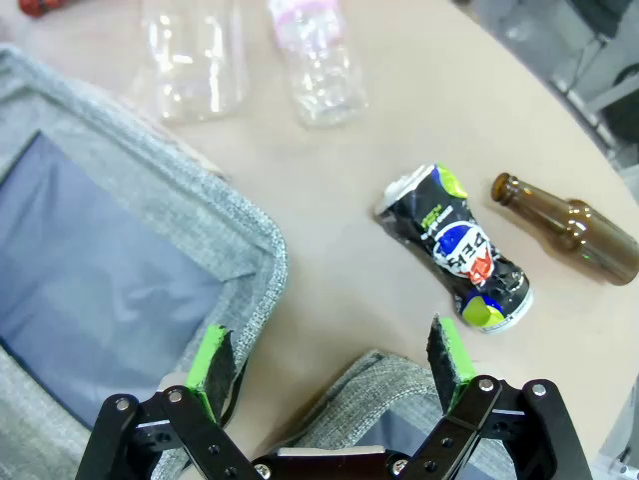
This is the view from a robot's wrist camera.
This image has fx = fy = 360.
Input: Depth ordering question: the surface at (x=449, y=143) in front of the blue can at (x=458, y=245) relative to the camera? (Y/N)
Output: N
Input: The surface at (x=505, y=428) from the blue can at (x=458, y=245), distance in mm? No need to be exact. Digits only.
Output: 165
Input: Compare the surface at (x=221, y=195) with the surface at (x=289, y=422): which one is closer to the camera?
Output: surface at (x=221, y=195)
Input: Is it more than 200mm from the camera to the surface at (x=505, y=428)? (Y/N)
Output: N
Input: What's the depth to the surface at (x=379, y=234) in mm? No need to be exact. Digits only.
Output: 279
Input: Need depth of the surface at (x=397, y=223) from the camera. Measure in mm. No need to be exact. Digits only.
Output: 245
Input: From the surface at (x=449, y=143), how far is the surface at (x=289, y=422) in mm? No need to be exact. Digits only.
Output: 264
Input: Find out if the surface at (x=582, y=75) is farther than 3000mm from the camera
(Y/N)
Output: N
